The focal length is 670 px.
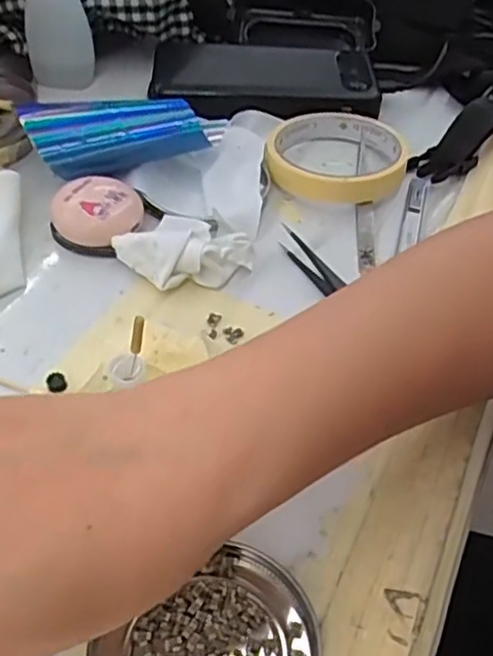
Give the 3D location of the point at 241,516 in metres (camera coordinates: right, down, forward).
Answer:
(-0.001, 0.053, 0.183)

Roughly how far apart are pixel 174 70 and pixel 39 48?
0.10 meters

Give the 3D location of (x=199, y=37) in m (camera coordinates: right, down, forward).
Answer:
(-0.035, -0.218, 0.528)

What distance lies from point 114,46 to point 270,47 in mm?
118

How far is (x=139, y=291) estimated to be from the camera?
35.4cm

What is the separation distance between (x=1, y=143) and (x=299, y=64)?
213 millimetres

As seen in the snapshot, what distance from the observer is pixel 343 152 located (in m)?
0.46

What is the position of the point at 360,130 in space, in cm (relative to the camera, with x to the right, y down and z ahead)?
(7.7, -13.3, 46.3)

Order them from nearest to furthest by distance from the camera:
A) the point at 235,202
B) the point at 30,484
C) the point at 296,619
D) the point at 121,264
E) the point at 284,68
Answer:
the point at 30,484
the point at 296,619
the point at 121,264
the point at 235,202
the point at 284,68

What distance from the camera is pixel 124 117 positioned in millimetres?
392

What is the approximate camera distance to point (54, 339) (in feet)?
1.08

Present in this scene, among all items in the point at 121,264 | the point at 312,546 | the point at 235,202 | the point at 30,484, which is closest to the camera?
the point at 30,484

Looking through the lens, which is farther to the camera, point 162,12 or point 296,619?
point 162,12

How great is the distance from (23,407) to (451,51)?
0.47m

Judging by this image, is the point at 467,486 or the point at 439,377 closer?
the point at 439,377

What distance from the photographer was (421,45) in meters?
0.57

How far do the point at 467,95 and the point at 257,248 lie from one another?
22.8 centimetres

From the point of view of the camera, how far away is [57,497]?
16.7 cm

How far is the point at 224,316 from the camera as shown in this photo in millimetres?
346

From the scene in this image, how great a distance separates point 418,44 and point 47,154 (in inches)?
13.28

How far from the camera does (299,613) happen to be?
24.0 centimetres

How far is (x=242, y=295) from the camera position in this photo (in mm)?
359

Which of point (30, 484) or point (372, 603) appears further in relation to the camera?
point (372, 603)
